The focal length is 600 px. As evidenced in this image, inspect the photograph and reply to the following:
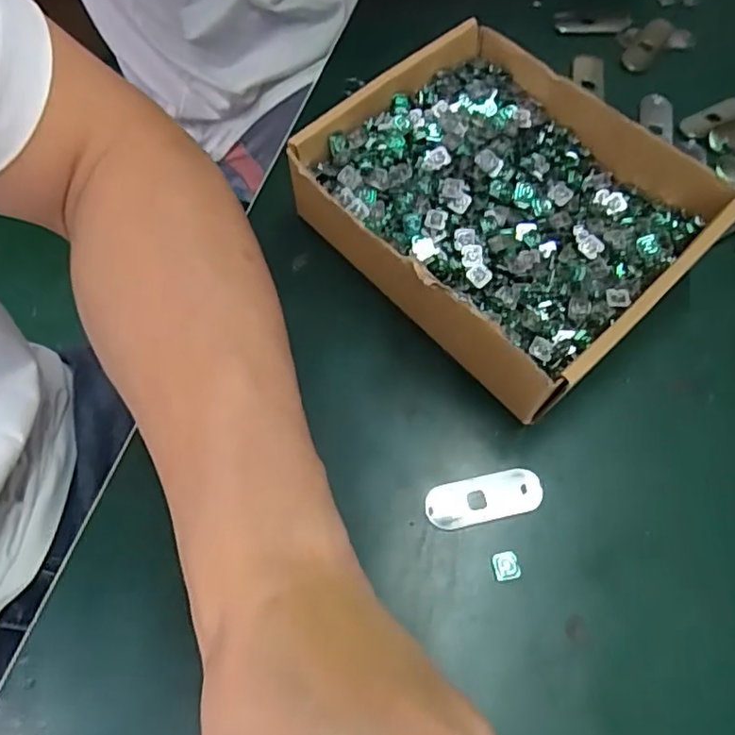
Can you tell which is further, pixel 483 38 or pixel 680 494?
pixel 483 38

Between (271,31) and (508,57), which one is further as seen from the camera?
(271,31)

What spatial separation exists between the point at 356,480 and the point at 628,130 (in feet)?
0.699

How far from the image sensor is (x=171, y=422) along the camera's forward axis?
0.218 meters

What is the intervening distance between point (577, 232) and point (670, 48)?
0.188m

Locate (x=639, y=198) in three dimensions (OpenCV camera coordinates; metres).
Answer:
(0.136, -0.085, 0.294)

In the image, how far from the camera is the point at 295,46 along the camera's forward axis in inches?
22.06

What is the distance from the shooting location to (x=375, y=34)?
1.435ft

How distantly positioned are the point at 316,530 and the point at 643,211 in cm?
22.2

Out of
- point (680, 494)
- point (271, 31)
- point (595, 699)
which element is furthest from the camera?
point (271, 31)

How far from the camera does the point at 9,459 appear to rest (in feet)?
1.148

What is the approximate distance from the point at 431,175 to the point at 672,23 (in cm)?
23.3

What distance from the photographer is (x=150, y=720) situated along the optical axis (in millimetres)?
228

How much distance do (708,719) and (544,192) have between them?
0.231 m

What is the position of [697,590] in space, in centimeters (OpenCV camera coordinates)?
(13.4, 9.0, 24.7)

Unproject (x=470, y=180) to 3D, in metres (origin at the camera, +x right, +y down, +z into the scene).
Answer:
(0.051, -0.093, 0.293)

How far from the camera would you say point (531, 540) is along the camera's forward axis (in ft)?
0.818

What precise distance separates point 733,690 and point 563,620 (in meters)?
0.065

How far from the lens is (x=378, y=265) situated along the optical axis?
26.7 cm

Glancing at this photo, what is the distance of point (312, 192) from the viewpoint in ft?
0.887

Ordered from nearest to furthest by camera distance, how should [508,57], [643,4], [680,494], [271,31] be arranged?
[680,494], [508,57], [643,4], [271,31]

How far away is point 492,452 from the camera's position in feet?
0.860

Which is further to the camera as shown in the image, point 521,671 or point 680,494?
point 680,494
